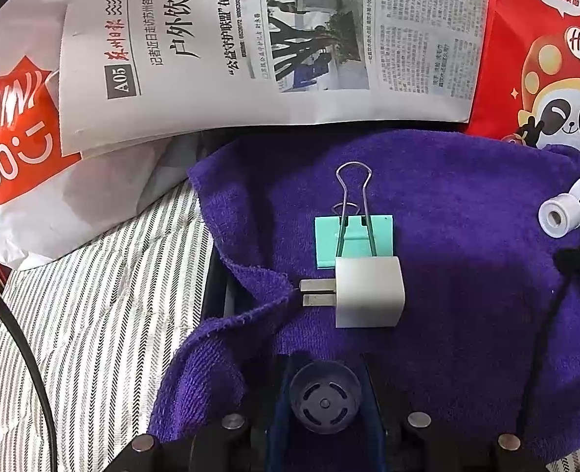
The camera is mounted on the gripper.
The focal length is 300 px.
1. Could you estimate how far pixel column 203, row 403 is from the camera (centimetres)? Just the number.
8
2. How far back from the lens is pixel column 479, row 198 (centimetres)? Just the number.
19
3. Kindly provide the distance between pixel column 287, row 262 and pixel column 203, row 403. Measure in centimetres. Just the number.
9
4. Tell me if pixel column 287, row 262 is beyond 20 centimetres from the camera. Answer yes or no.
No
